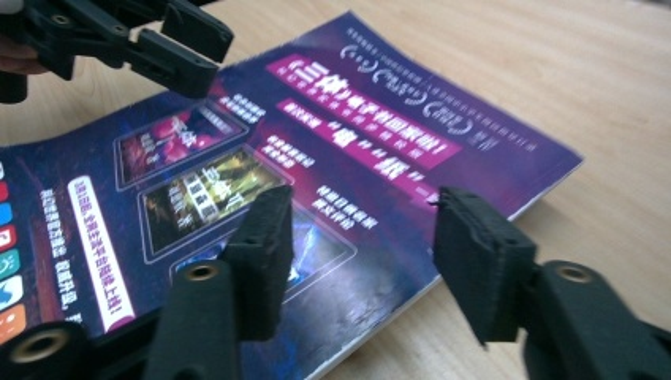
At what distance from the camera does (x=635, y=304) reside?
149mm

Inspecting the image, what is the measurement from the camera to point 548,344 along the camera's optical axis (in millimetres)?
61

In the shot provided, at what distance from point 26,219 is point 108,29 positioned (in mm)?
95

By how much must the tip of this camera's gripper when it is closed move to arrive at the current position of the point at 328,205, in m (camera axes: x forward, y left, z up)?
(0.039, 0.011, 0.000)

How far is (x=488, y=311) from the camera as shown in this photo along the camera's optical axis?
7.1 cm

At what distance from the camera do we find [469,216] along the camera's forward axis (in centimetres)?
8.3

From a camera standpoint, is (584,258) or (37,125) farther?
(37,125)

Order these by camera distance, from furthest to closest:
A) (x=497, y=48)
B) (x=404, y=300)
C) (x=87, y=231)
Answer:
(x=497, y=48)
(x=87, y=231)
(x=404, y=300)

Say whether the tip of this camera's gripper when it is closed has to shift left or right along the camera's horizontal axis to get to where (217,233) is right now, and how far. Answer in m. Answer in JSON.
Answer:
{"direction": "left", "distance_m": 0.056}

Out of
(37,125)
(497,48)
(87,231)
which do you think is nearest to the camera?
(87,231)

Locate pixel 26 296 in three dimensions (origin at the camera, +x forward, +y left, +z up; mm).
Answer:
(131, 118, -41)

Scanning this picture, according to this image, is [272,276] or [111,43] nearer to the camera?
[272,276]

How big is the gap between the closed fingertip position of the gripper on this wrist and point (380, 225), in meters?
0.033

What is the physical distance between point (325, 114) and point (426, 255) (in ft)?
0.324

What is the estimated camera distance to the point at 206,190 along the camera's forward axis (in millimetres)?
161

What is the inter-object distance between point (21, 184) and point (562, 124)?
315 millimetres

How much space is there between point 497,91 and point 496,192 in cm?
13.5

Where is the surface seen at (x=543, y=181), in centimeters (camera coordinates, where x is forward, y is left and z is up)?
(15.3, -9.4, 0.4)

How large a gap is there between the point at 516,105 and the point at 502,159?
0.333ft

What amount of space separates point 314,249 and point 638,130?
0.226 meters

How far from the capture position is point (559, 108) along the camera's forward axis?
23.6 centimetres

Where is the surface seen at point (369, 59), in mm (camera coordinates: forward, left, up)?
(225, -23, 86)

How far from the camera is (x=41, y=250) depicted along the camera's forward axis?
145 millimetres

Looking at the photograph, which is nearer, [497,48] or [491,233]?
[491,233]

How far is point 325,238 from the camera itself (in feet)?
0.460

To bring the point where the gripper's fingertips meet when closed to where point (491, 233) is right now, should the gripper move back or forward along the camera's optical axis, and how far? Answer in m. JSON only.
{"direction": "back", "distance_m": 0.040}

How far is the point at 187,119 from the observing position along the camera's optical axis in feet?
0.643
